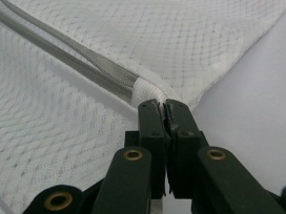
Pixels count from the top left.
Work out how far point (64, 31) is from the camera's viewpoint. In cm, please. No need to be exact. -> In this image, the depth of point (64, 31) is roughly 17 cm.
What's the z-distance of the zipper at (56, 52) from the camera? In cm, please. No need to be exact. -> The zipper at (56, 52) sits 17 cm from the camera.
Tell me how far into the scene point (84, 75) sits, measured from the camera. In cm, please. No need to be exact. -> The range from the camera to point (84, 75) is 16 cm.
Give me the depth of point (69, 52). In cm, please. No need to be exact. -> Point (69, 52) appears at a camera distance of 16 cm.
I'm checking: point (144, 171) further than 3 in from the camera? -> No.
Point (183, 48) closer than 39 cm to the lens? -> Yes.
